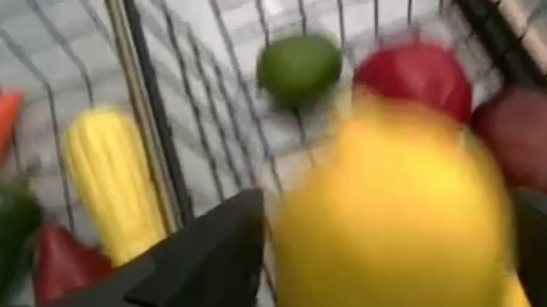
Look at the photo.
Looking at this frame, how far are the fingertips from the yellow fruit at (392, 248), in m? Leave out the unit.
0.030
